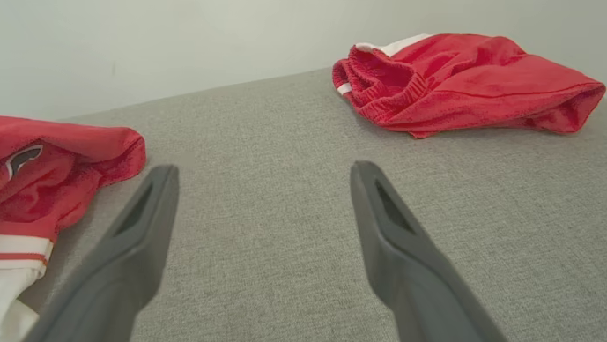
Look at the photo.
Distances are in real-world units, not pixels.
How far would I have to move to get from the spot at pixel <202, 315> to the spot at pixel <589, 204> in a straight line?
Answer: Straight-line distance, the spot at pixel <202, 315> to the spot at pixel <589, 204>: 9.2 inches.
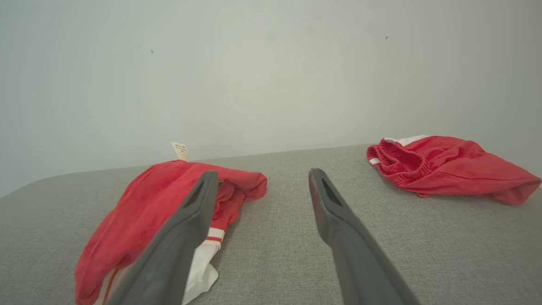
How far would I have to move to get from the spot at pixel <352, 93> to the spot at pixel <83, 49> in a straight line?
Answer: Straight-line distance, the spot at pixel <352, 93> to the spot at pixel <83, 49>: 28.0 inches.
